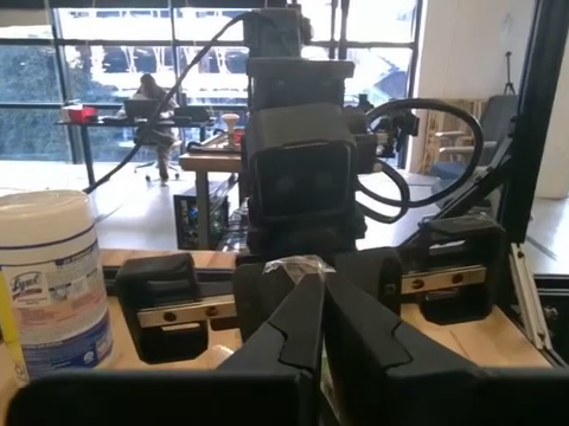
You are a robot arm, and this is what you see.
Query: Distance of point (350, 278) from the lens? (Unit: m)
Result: 0.16
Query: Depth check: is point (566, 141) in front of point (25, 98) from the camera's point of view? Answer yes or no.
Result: Yes.
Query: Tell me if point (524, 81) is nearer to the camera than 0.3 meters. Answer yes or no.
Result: No.
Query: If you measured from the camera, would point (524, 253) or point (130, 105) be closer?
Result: point (524, 253)
